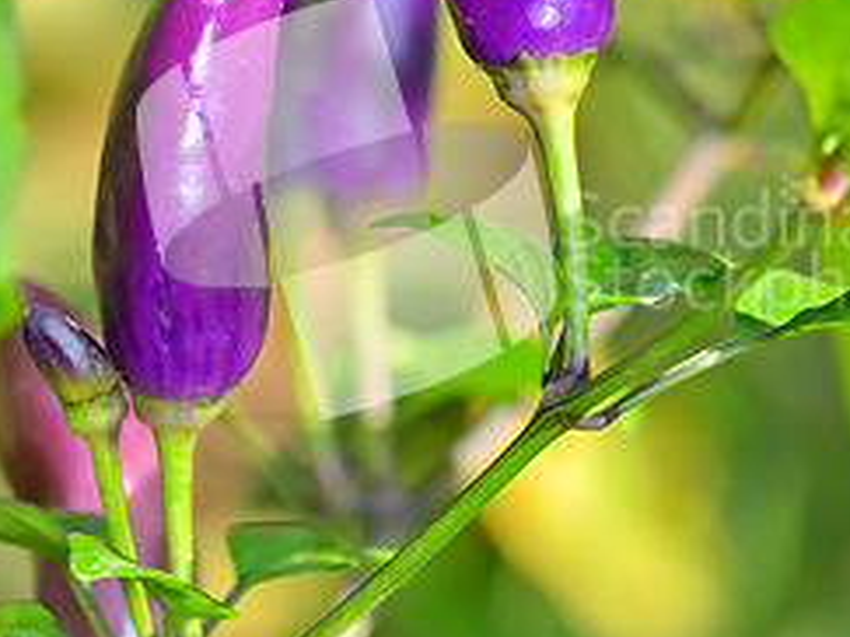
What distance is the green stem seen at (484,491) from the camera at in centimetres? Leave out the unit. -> 17.7
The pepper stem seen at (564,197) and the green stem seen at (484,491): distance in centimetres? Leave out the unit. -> 2.0
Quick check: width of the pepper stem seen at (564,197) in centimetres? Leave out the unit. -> 0.2
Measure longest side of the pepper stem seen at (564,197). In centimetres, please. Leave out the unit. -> 2.1
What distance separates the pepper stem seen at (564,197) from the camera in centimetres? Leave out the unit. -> 18.4
